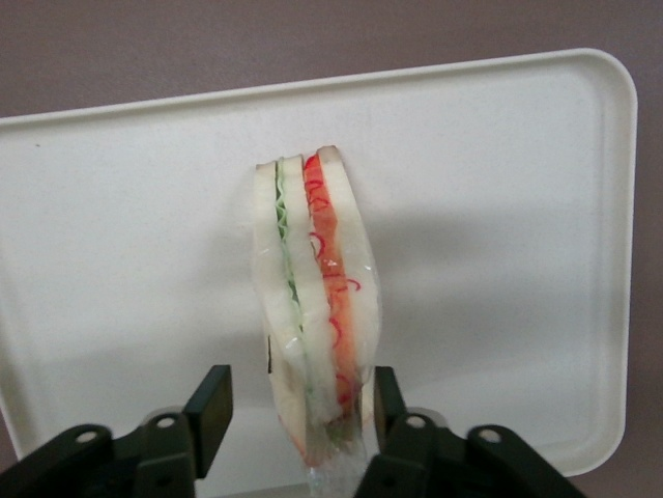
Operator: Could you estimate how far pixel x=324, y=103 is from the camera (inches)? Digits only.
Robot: 8.6
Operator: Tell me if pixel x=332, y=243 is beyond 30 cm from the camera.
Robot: No
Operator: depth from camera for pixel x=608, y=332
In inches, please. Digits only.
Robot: 10.2
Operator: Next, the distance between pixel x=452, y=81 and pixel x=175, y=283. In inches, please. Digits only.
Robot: 7.6
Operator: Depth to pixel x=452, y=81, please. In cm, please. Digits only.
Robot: 22.1
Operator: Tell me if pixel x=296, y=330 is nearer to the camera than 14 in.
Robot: Yes
